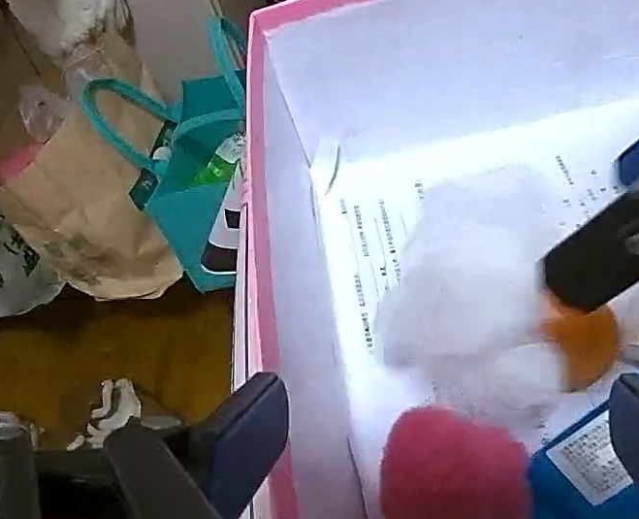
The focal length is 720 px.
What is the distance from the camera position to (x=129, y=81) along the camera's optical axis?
1053mm

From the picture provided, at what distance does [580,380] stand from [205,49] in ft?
3.574

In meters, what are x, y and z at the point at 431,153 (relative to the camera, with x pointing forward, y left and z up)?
(0.376, -0.058, 0.056)

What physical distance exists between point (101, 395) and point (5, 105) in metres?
0.528

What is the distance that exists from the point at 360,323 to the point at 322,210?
76 mm

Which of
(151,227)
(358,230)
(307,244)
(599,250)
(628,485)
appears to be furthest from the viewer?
(151,227)

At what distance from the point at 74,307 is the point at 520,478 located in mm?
1241

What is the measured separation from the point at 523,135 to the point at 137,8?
970mm

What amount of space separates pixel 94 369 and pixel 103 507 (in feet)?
3.948

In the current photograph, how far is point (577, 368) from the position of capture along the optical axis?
246mm

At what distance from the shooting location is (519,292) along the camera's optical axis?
24.6 centimetres

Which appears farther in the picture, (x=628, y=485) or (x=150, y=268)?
(x=150, y=268)

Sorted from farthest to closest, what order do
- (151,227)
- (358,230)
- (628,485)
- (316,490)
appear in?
1. (151,227)
2. (358,230)
3. (628,485)
4. (316,490)

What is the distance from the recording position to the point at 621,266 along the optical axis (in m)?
0.143

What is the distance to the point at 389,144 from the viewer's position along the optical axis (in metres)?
0.376

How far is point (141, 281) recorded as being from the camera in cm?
108.4

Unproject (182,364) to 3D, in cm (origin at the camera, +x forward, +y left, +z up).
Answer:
(118.0, 22.9, -17.3)

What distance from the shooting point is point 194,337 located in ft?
3.965

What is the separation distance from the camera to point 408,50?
1.100 feet

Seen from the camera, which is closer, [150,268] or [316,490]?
[316,490]

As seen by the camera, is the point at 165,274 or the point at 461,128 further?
the point at 165,274

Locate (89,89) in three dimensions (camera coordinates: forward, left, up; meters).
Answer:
(0.969, 0.330, 0.232)

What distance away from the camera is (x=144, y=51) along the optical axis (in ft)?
4.005
